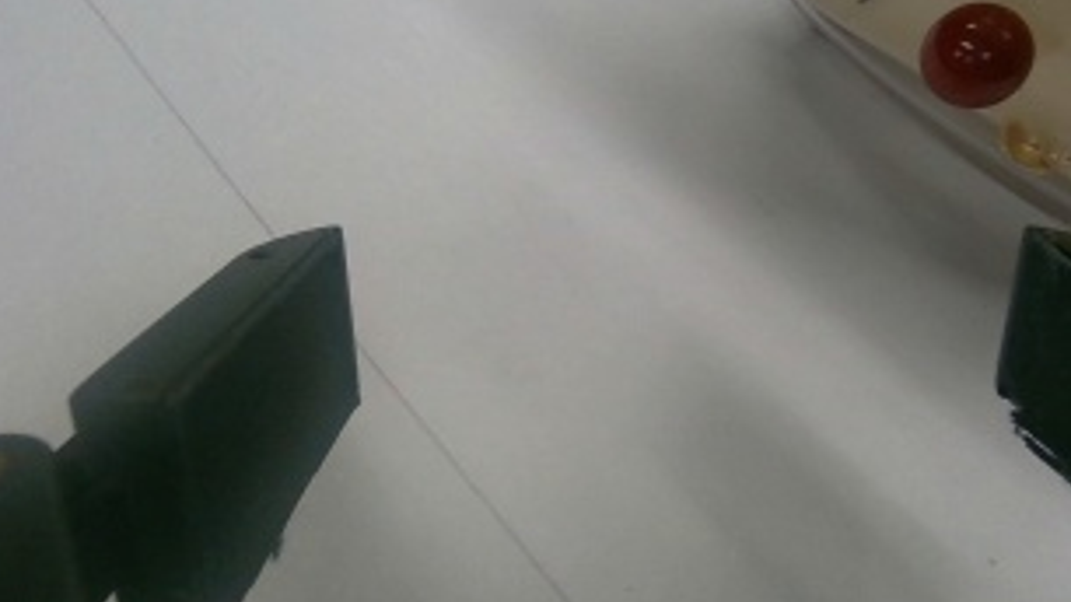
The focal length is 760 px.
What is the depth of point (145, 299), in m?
0.174
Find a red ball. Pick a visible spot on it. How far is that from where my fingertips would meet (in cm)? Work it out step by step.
Where the fingertips would meet: at (667, 264), depth ≈ 11.2 cm
Red ball: at (978, 54), depth ≈ 12.1 cm
Forward = object depth − fingertip depth = 12.1 − 11.2 = 0.9 cm
Right of the fingertips ≈ 5.0 cm
Down from the fingertips ≈ -3.3 cm
Straight-line distance = √(forward² + right² + down²) = √(0.9² + 5.0² + (-3.3)²) = 6.1 cm
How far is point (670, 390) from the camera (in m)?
0.155
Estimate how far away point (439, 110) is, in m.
0.196
